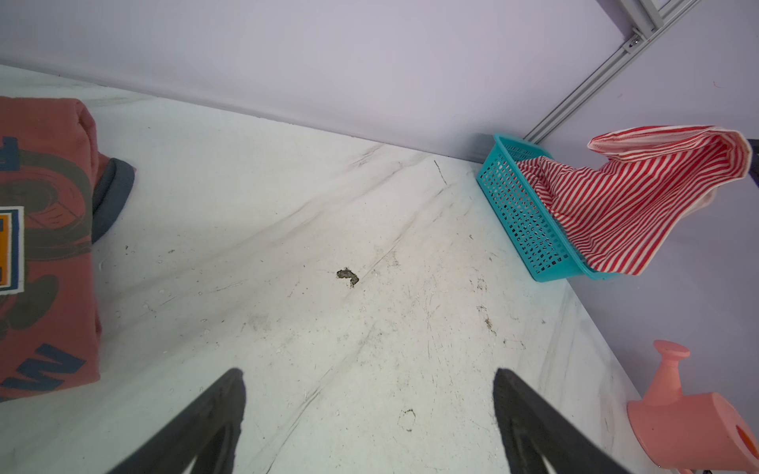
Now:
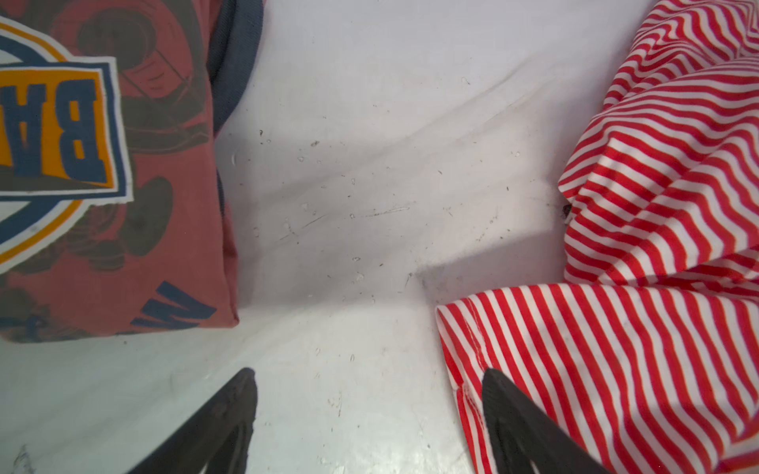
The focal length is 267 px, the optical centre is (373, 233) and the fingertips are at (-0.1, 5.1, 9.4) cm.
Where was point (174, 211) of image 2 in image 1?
[58, 295]
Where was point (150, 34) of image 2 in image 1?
[53, 193]
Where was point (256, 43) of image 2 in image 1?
[127, 195]
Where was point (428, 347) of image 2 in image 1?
[260, 368]
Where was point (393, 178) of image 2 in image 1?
[230, 267]
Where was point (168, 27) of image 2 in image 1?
[69, 190]
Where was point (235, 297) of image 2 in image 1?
[98, 359]
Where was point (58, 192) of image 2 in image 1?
out of view
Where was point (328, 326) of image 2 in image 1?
[181, 370]
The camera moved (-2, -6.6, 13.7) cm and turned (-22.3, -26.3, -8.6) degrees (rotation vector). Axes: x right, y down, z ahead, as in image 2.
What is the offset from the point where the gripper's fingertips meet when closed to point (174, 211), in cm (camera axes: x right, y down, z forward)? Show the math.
In image 1: (58, 295)
Lens distortion: small
With the camera's turn undone = (58, 295) rotated by (22.3, 26.3, 8.6) degrees = (258, 159)
Disparity in x = 258 - 174 = 84 px
Pixels from centre = 258 - 373 = -115 px
Depth = (focal length × move right - pixels from centre × move ahead) / disparity = (267 × (-2) - (-115) × 13.7) / 84 = (-534 - (-1575.5)) / 84 = 1041.5 / 84 = 12.4 cm
Right of the camera = (x - centre x) × depth / focal length = (174 - 373) × 12.4 / 267 = -9.2 cm
Down from the camera = (y - centre y) × depth / focal length = (211 - 233) × 12.4 / 267 = -1.0 cm
From the fingertips = (right, down, depth) - fingertips = (-9.2, -1.0, 12.4) - (-0.1, 5.1, 9.4) = (-9.1, -6.1, 3.0) cm
Between the fingers? no
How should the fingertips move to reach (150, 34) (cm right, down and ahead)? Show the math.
In image 1: (53, 193)
Lens distortion: small
With the camera's turn undone = (53, 193) rotated by (22.3, 26.3, 8.6) degrees = (245, 74)
Disparity in x = 245 - 150 = 95 px
Pixels from centre = 245 - 373 = -128 px
Depth = (focal length × move right - pixels from centre × move ahead) / disparity = (267 × (-2) - (-128) × 13.7) / 95 = (-534 - (-1753.6)) / 95 = 1219.6 / 95 = 12.8 cm
Right of the camera ≈ -10.7 cm
Down from the camera ≈ -8.9 cm
From the fingertips = (right, down, depth) - fingertips = (-10.7, -8.9, 12.8) - (-0.1, 5.1, 9.4) = (-10.6, -14.0, 3.4) cm
Between the fingers? no
